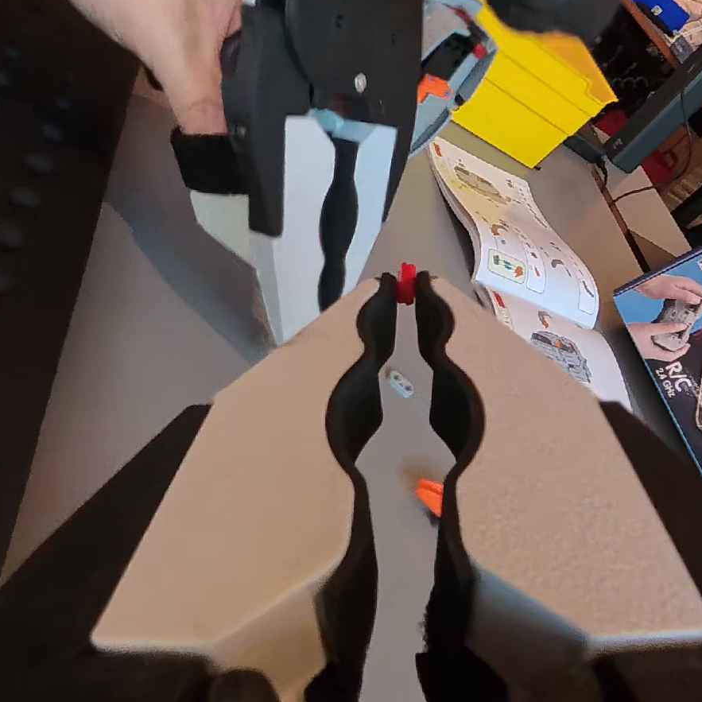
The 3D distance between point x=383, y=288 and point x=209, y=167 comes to 13.8 centimetres.
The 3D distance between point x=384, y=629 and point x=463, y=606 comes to 18.5 centimetres.
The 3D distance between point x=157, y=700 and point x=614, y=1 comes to 18.5 centimetres.
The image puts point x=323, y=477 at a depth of 8.4 centimetres.
